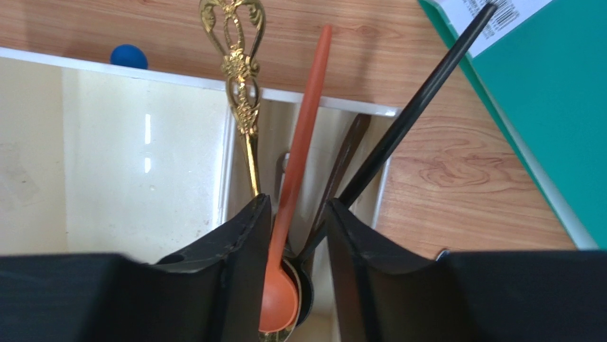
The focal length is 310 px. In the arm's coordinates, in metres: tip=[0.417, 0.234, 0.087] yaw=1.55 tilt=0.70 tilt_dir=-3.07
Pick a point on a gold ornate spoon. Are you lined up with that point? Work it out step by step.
Gold ornate spoon: pixel (243, 92)
Spot straight below the gripper: (307, 176)
Offset right in the image ≈ -0.021 m
Offset up in the image ≈ 0.053 m
Image right, in the arm's axes = (cos(yaw), sin(yaw)) = (cos(1.55), sin(1.55)) = (0.021, 1.000)
Image up, in the arm's axes = (-sin(yaw), cos(yaw)) = (-1.000, 0.021)
Move = offset right × image right + offset up × image up = -0.021 × (0.021, 1.000) + 0.053 × (-1.000, 0.021) = (-0.053, -0.020) m
Target = tip + move = (0.417, 0.234) + (-0.053, -0.020) = (0.364, 0.214) m
Distance to move = √((-0.053)² + (-0.020)²) = 0.057 m
Lined up (within 0.02 m)? 0.057 ≥ 0.02, so no
